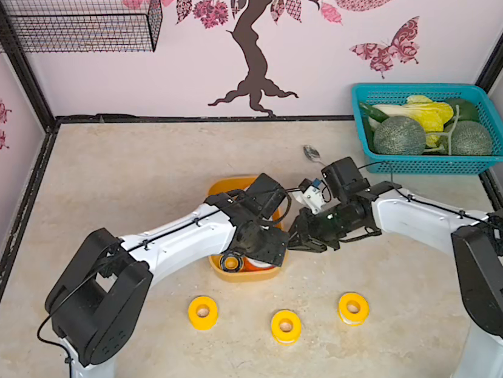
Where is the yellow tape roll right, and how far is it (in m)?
(353, 307), 0.891 m
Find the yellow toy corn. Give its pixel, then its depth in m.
(433, 116), 1.109 m
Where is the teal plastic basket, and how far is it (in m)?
(502, 151), 1.044 m
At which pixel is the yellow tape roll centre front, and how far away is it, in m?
(291, 336), 0.848 m
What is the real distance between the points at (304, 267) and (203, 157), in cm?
38.9
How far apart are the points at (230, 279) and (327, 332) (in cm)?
21.9
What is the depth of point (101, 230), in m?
0.52
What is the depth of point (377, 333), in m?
0.86
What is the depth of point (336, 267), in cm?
95.1
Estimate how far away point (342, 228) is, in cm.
80.7
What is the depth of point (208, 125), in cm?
122.3
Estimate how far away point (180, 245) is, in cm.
55.8
